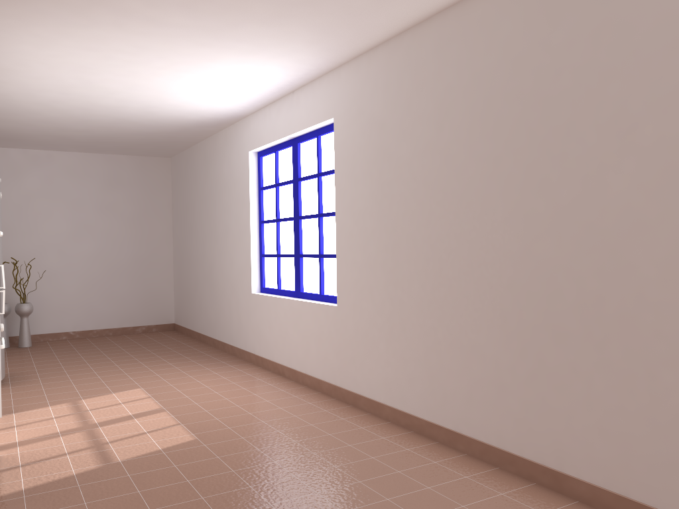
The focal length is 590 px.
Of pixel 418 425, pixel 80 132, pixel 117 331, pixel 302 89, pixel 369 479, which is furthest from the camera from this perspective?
pixel 117 331

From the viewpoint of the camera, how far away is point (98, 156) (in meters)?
8.02

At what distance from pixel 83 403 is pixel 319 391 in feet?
5.95

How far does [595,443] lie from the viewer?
2.57 metres

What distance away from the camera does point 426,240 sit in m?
3.53

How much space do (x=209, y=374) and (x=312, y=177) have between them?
2080 millimetres

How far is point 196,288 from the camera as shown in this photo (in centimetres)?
757

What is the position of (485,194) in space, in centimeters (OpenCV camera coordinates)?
(77, -32, 311)

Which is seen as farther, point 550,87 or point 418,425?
point 418,425

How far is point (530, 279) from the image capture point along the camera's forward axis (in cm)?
285

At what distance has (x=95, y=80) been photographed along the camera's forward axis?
181 inches

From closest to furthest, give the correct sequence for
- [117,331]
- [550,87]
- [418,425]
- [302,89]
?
[550,87] < [418,425] < [302,89] < [117,331]

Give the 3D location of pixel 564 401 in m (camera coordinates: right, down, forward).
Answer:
(1.03, 0.67, 2.70)

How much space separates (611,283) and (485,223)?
2.57ft

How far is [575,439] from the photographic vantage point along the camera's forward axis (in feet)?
8.71

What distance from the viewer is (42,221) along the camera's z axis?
302 inches

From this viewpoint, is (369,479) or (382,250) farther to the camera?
(382,250)

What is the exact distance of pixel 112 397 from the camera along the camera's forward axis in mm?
4666

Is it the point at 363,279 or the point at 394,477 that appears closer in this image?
the point at 394,477

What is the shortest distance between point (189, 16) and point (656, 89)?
8.09ft

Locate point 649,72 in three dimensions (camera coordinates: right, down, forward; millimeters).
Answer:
(1222, -718, 2318)

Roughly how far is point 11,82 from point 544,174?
4.10 meters

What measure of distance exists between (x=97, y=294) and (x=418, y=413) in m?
5.80
